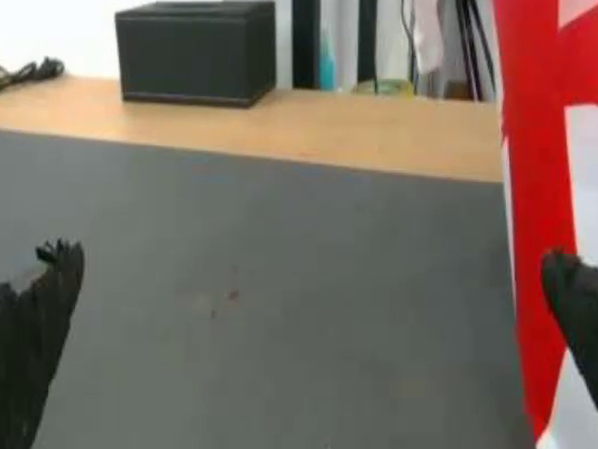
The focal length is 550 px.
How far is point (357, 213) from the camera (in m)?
0.480
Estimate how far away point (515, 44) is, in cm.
20.3
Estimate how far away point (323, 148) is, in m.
0.616
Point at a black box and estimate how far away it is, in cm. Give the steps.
Pixel: (183, 51)
Edge pixels: (119, 53), (275, 53)
Apparent size = 275 - 119 = 156 px
Physical size ≈ 22.6 cm
Distance from the camera = focal length × physical size / apparent size = 550 × 22.6 / 156 = 79.7 cm
